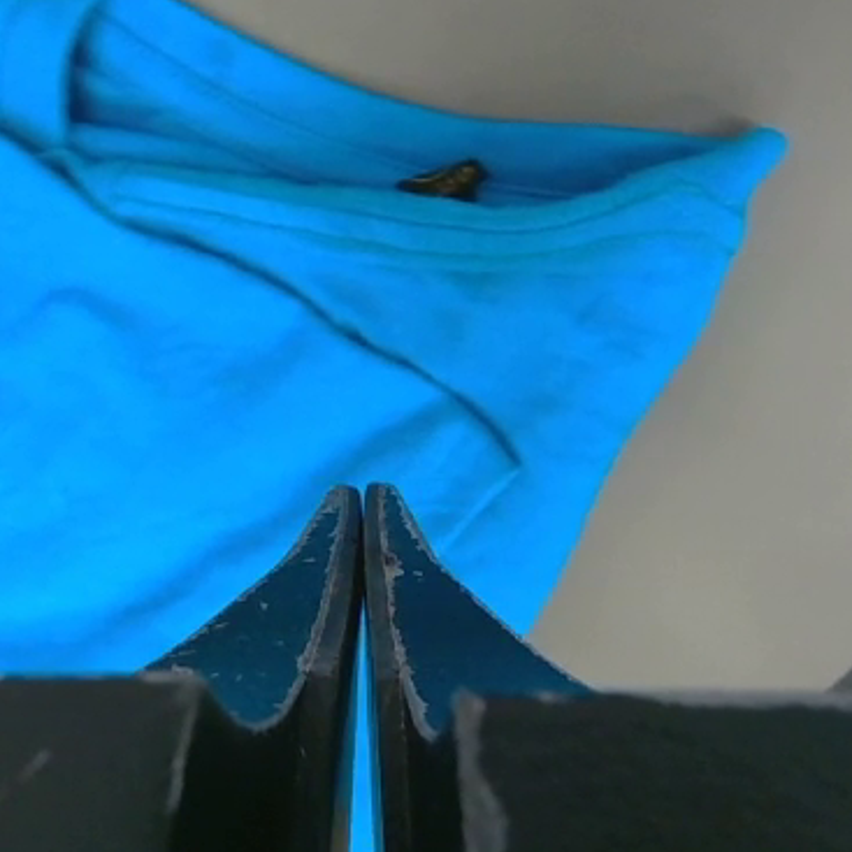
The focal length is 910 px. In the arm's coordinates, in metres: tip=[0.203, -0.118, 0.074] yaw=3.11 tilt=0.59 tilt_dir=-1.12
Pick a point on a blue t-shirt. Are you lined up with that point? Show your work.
Blue t-shirt: at (103, 293)
Spot straight below the gripper: (433, 390)
Error right in the picture ≈ -0.075 m
Error up in the picture ≈ 0.015 m
Picture right, in the arm's axes = (cos(yaw), sin(yaw)) = (cos(3.11), sin(3.11)) = (-1.000, 0.032)
Picture up, in the arm's axes = (-sin(yaw), cos(yaw)) = (-0.032, -1.000)
Move = error right × picture right + error up × picture up = -0.075 × (-1.000, 0.032) + 0.015 × (-0.032, -1.000) = (0.075, -0.017) m
Target = tip + move = (0.203, -0.118) + (0.075, -0.017) = (0.278, -0.135) m
Distance to move = √(0.075² + (-0.017)²) = 0.077 m
Lined up (within 0.02 m)? 0.077 ≥ 0.02, so no
